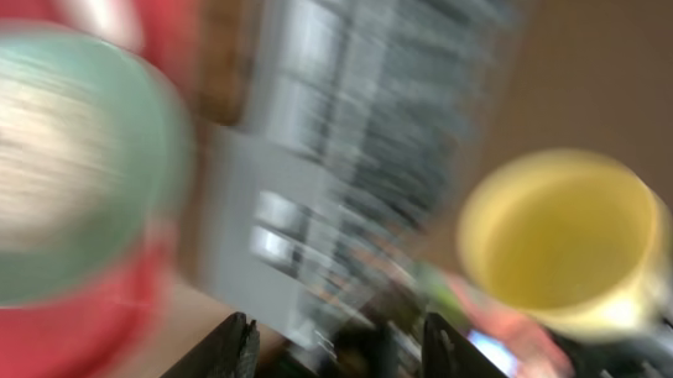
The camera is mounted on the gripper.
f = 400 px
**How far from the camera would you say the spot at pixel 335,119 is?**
Approx. 27 cm.

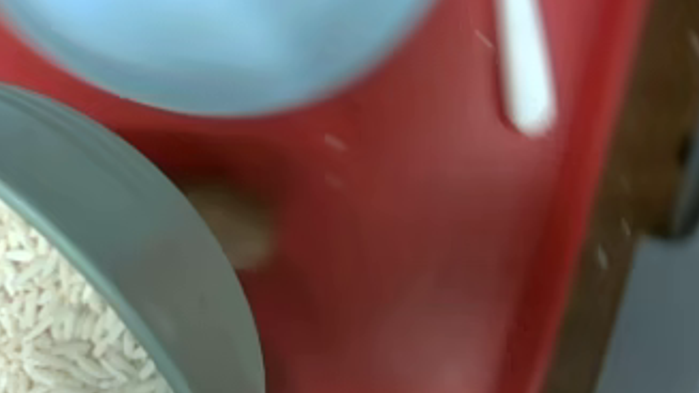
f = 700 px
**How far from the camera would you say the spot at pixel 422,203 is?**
Approx. 32 cm.

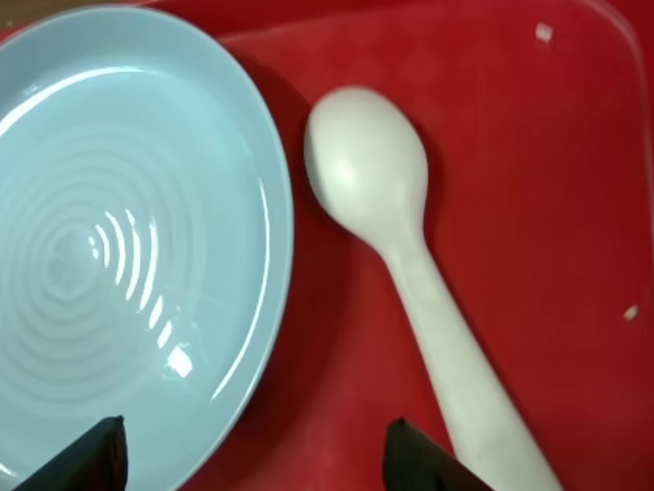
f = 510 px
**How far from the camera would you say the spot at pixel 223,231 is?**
Approx. 16 cm.

